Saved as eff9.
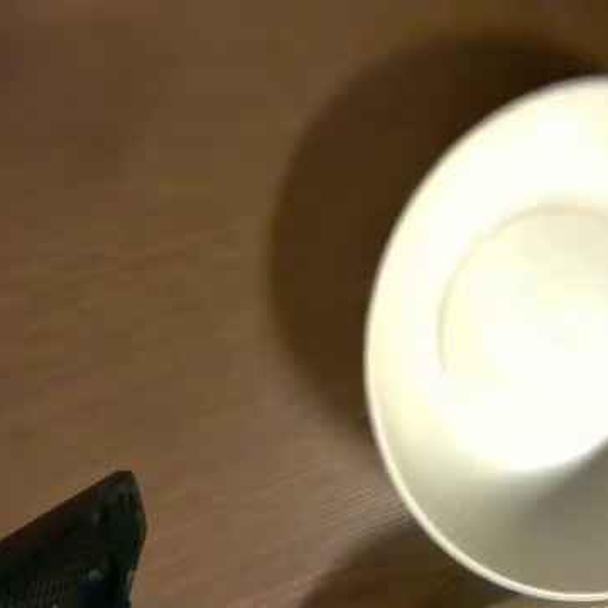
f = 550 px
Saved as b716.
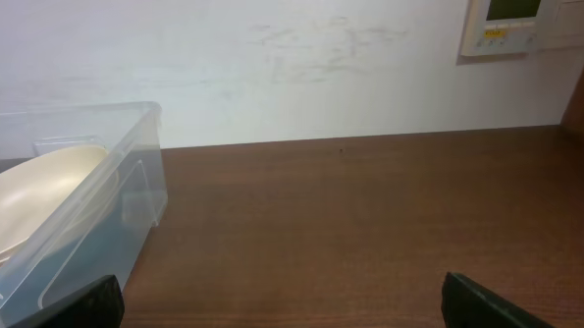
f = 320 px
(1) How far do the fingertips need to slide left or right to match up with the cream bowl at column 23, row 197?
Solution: Roughly 32.7 cm left for the cream bowl at column 23, row 197.
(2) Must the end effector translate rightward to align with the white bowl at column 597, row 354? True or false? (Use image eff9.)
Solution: True
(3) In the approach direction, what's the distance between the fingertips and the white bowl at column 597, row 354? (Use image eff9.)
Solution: Roughly 15.4 cm ahead of the tips.
